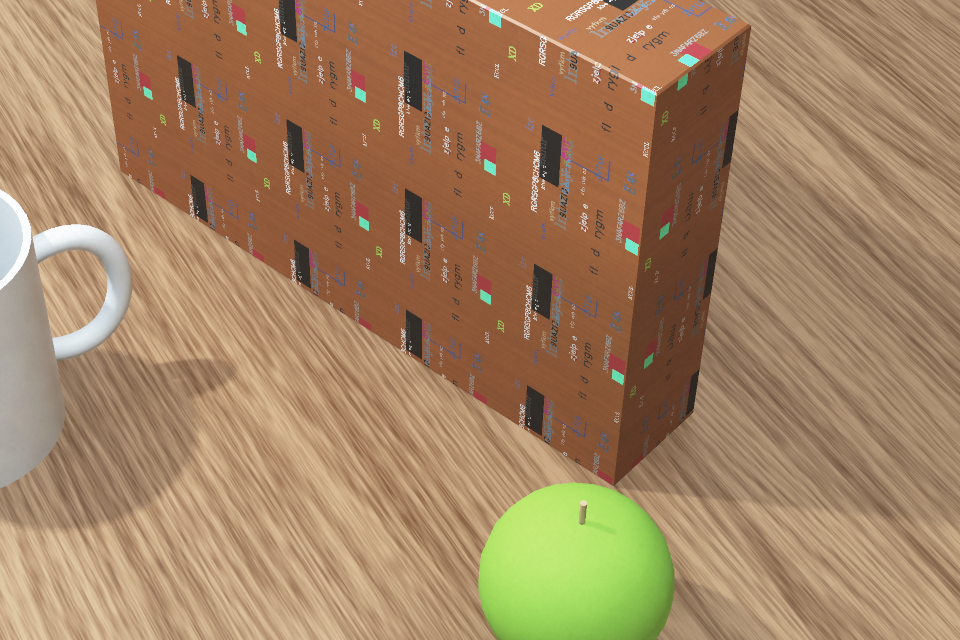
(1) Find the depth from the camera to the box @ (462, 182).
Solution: Roughly 69.2 centimeters.
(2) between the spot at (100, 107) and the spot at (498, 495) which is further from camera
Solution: The spot at (100, 107).
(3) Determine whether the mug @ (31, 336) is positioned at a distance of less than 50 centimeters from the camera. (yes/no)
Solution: No.
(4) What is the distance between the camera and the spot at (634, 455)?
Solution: Roughly 73.3 centimeters.
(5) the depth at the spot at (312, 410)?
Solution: Roughly 75.9 centimeters.
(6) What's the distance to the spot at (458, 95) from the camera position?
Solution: Roughly 66.6 centimeters.
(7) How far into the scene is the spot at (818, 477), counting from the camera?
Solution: Roughly 73.8 centimeters.
